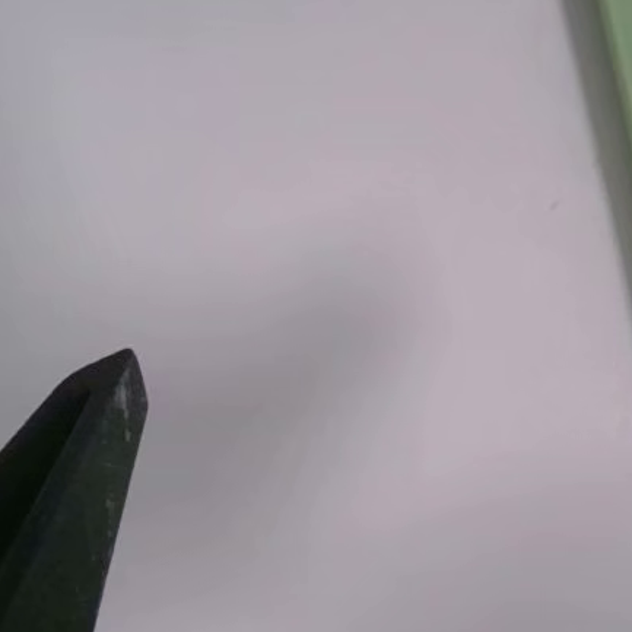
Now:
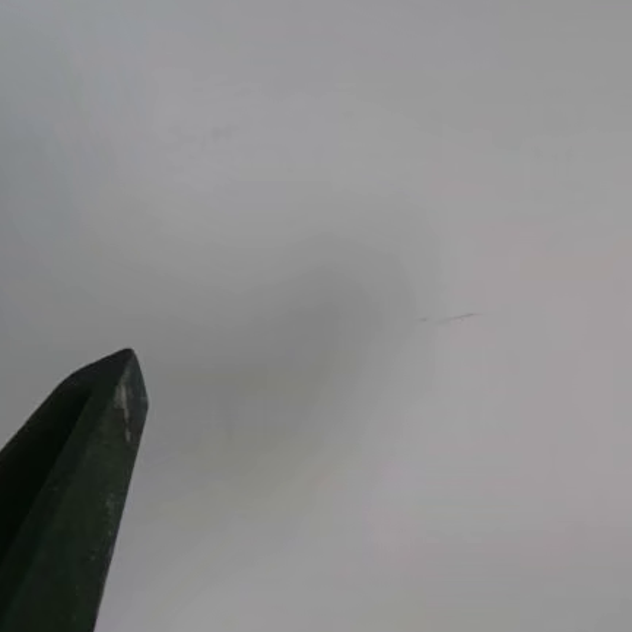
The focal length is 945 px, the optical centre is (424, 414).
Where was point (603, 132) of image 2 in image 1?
[243, 171]
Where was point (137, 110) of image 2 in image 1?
out of view
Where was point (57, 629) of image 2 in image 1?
on the gripper
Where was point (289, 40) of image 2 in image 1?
out of view
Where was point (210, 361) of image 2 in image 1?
out of view
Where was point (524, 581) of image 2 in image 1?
out of view
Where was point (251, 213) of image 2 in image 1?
out of view
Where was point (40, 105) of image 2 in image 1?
out of view
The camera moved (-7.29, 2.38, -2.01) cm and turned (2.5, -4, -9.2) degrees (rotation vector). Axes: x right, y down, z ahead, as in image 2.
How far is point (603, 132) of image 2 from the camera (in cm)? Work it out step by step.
In image 1: (243, 171)
Lens distortion: small
With the camera's turn undone = (243, 171) rotated by (-2.5, 4, 9.2) degrees = (349, 196)
Disparity in x = 349 - 603 = -254 px
Pixels from centre = 349 - 424 = -75 px
Depth = (focal length * move right - pixels from centre * move ahead) / disparity = (945 * (-7.29) - (-75) * (-2.01)) / (-254) = (-6889.05 - 150.75) / (-254) = -7039.8 / (-254) = 27.7 cm
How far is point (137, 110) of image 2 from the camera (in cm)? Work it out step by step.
In image 1: out of view, so can't triangulate
Depth by eye ~ 28.5 cm
